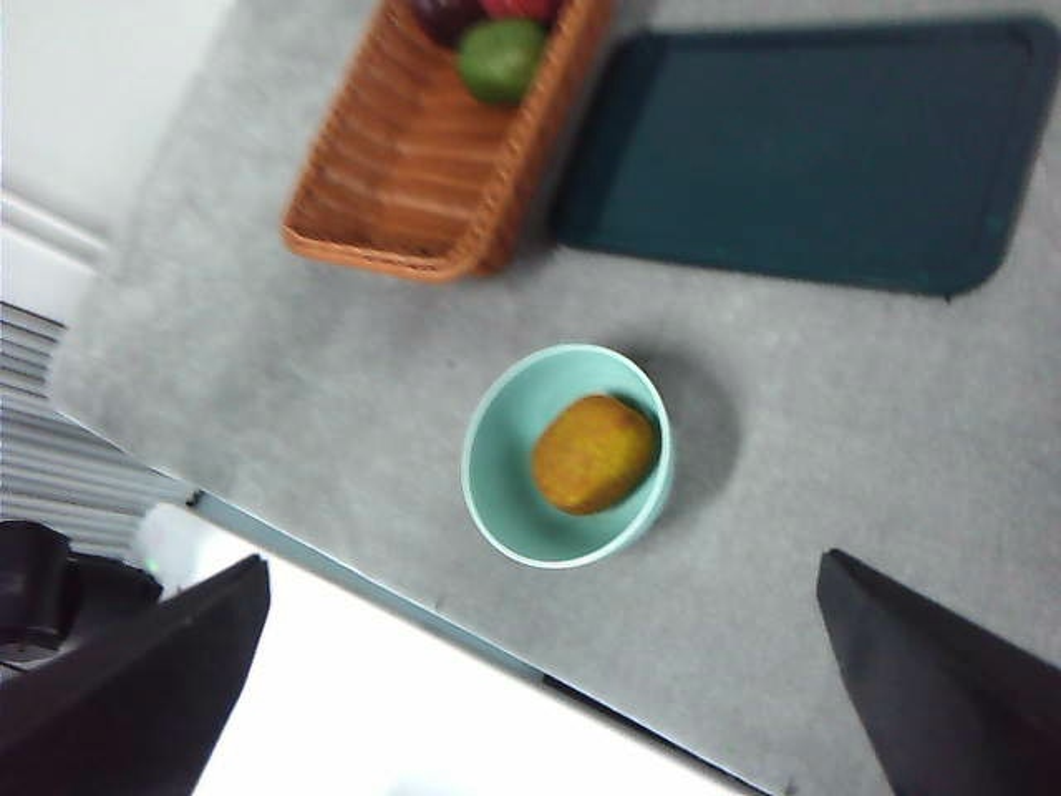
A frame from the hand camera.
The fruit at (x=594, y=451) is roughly 68 mm across.
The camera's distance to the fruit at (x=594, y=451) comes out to 396 mm.
